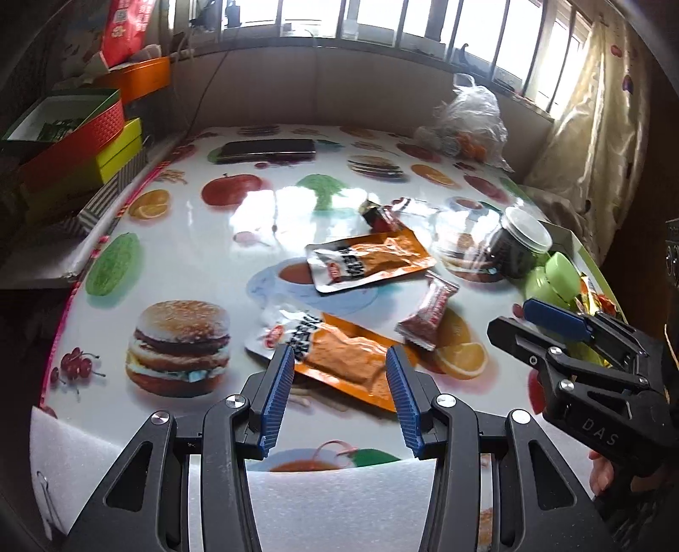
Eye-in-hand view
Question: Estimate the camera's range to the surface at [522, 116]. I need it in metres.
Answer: 0.513 metres

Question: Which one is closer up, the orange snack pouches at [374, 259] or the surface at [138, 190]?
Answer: The orange snack pouches at [374, 259]

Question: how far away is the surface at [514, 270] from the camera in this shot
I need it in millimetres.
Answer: 254 millimetres

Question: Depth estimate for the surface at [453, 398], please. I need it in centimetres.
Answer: 7.6 centimetres

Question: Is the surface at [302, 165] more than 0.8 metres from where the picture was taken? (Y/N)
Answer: N

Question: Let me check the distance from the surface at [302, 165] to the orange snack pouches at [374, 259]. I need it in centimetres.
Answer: 21.5 centimetres

